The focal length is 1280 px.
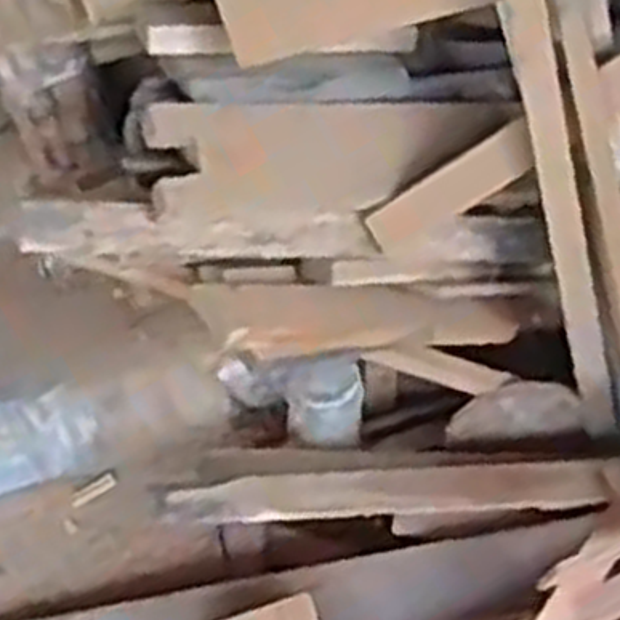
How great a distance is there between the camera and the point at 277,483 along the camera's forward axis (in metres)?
1.671

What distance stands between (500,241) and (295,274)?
28.7cm

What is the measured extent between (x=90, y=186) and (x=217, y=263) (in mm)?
303

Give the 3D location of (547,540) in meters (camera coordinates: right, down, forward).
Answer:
(0.294, 0.286, 1.576)

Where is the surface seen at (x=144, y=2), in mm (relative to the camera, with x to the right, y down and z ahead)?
(-194, -366, 1538)

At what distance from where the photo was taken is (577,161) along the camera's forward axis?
57.11 inches

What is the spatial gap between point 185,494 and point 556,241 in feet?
1.838

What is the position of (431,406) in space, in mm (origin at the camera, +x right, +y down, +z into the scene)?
(180, 141, 1880)

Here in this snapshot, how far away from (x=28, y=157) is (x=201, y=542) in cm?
59.9

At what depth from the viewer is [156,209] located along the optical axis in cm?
143.0

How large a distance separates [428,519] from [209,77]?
1.988 ft

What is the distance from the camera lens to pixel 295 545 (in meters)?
1.763

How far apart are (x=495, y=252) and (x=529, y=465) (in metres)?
0.276

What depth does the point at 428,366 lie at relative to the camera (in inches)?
65.08

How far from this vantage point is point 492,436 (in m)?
1.675

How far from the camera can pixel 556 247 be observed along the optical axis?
1531 millimetres

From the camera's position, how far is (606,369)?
1.597 metres

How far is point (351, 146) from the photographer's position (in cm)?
151.5
